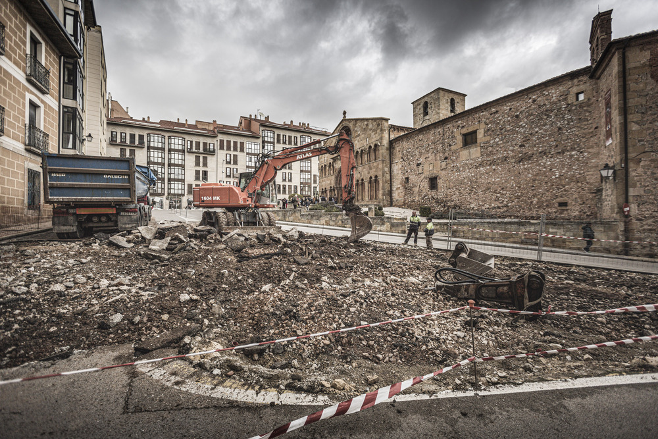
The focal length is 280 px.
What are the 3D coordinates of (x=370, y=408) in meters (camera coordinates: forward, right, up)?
(2.49, 0.38, -1.70)

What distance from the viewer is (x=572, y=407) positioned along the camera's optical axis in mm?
2463

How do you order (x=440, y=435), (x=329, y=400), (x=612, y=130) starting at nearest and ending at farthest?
(x=440, y=435), (x=329, y=400), (x=612, y=130)

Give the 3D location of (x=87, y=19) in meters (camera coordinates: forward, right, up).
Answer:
(21.41, -18.69, 15.46)

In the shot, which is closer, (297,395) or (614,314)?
(297,395)

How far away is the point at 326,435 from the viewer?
2.15m

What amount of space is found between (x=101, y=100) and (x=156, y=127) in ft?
111

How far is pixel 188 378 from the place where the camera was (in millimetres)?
2904

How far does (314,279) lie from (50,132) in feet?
53.9

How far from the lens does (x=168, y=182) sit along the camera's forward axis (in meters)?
54.5

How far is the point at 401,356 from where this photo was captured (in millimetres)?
3398

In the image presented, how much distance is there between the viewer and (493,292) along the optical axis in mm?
4738

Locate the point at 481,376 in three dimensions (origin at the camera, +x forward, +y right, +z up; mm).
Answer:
(2990, 1652, -1691)

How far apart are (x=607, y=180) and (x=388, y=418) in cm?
1464

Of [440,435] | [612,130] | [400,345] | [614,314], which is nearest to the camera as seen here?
[440,435]

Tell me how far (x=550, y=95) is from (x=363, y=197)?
1824 centimetres

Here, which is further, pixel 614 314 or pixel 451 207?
pixel 451 207

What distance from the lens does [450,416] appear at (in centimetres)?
235

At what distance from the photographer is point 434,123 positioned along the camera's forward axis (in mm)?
22609

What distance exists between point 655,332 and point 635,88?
1127 cm

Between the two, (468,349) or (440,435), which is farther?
(468,349)

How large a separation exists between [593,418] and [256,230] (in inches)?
417

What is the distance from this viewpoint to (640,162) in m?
10.2
